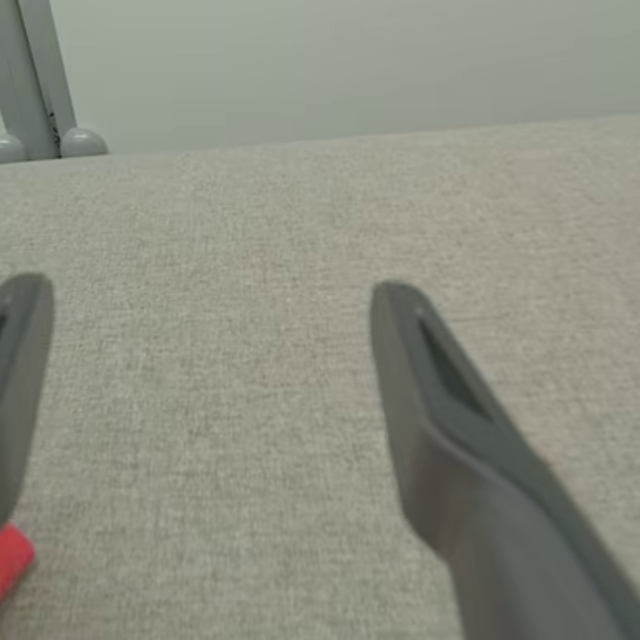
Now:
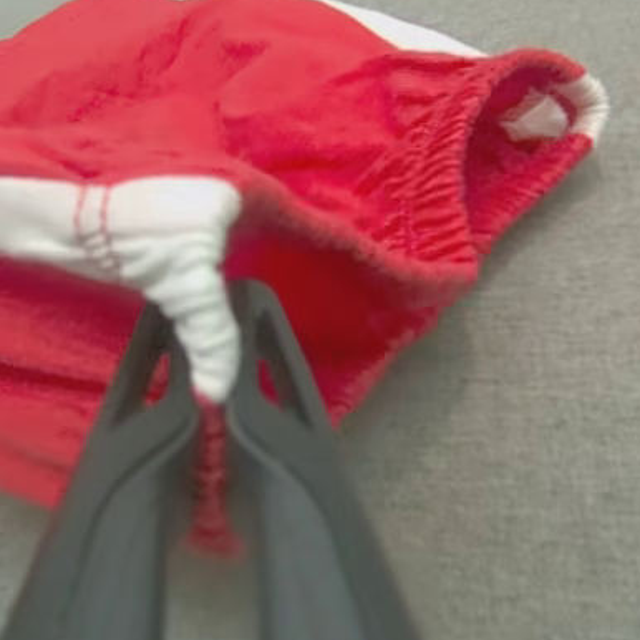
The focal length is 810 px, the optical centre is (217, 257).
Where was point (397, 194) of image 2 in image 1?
out of view
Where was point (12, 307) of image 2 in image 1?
out of view
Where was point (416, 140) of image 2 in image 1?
out of view
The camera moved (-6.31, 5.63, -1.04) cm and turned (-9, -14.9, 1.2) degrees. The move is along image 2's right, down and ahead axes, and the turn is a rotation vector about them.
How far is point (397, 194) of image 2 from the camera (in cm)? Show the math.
Same point in image 1: out of view, so can't triangulate
Depth ≈ 19.2 cm
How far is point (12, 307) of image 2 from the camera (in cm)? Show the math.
Same point in image 1: out of view, so can't triangulate
Depth ≈ 12.9 cm
